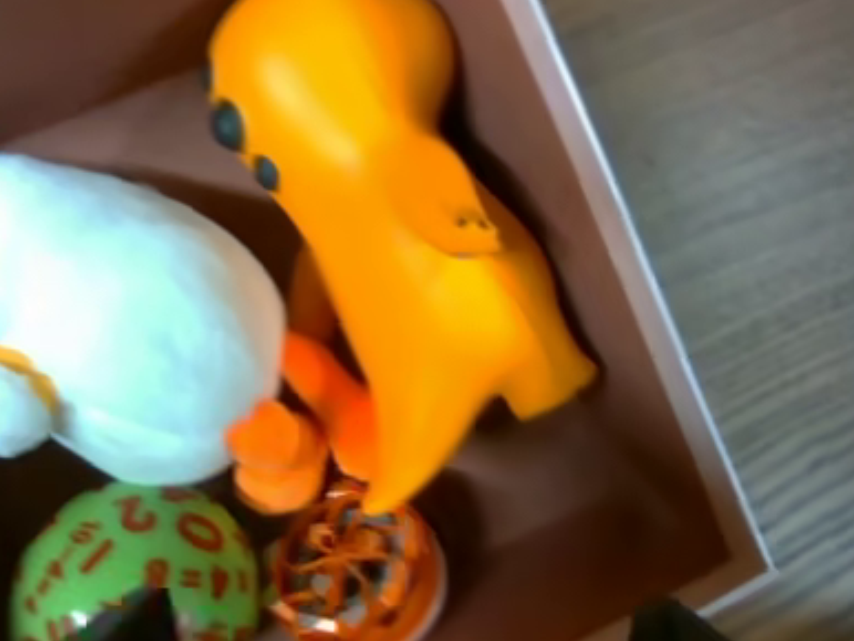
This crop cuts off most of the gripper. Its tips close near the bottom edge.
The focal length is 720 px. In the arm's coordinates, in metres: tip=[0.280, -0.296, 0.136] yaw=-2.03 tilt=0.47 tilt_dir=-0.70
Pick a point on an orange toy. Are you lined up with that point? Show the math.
Orange toy: pixel (332, 47)
Spot straight below the gripper: (359, 492)
Error right in the picture ≈ -0.009 m
Error up in the picture ≈ 0.113 m
Picture right, in the arm's axes = (cos(yaw), sin(yaw)) = (cos(-2.03), sin(-2.03)) = (-0.443, -0.896)
Picture up, in the arm's axes = (-sin(yaw), cos(yaw)) = (0.896, -0.443)
Move = error right × picture right + error up × picture up = -0.009 × (-0.443, -0.896) + 0.113 × (0.896, -0.443) = (0.105, -0.042) m
Goal = tip + move = (0.280, -0.296) + (0.105, -0.042) = (0.385, -0.338) m
Distance to move = √(0.105² + (-0.042)²) = 0.113 m
Lined up (within 0.02 m)? 0.113 ≥ 0.02, so no
